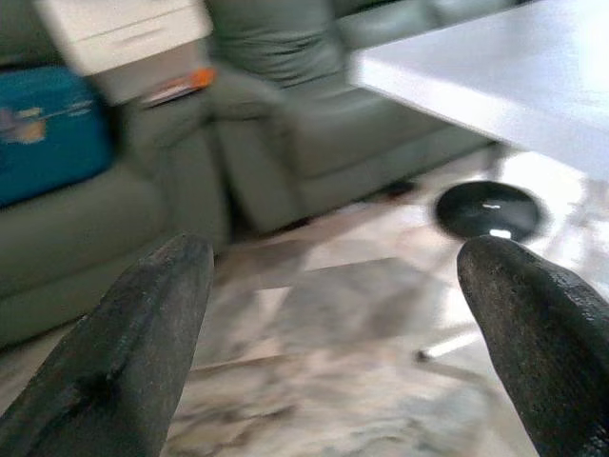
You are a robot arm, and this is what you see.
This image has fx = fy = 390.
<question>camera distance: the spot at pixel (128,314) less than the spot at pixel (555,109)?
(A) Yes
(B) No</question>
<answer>A</answer>
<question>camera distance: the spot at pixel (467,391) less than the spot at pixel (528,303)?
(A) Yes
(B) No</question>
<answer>B</answer>
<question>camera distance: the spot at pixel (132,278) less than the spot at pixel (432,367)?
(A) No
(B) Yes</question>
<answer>B</answer>
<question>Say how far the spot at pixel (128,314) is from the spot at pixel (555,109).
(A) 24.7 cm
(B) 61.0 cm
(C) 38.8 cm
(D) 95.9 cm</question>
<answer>C</answer>
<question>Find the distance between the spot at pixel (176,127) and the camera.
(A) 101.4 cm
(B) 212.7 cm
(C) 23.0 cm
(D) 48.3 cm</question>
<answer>A</answer>
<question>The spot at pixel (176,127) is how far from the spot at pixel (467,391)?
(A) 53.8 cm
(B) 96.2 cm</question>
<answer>B</answer>
